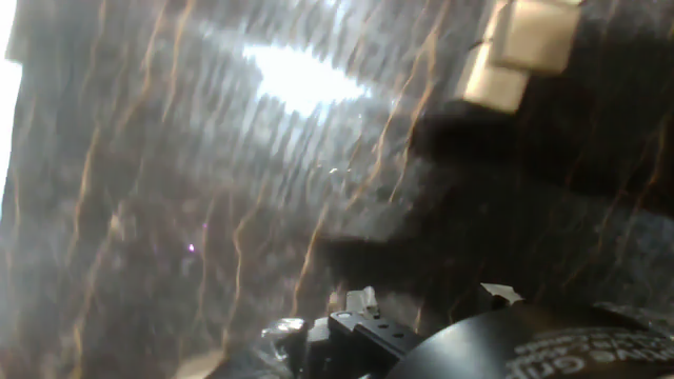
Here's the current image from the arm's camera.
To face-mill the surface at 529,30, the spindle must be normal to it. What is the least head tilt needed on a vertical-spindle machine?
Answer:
Approximately 8 deg.
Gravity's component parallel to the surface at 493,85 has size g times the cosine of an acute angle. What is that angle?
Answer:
Approximately 89 deg.
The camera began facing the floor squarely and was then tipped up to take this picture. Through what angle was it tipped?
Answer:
Approximately 10 deg.
